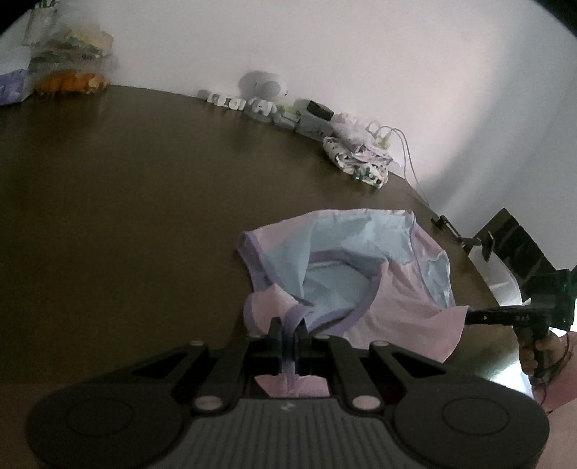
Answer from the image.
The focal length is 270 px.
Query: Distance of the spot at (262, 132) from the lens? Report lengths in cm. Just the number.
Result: 56.4
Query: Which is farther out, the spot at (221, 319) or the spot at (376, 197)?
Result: spot at (376, 197)
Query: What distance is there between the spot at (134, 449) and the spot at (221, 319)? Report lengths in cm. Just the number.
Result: 17.5
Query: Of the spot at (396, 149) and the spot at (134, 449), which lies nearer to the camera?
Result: spot at (134, 449)
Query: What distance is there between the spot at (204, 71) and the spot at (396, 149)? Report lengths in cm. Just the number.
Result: 67.9
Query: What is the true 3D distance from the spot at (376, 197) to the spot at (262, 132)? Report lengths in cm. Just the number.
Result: 29.8
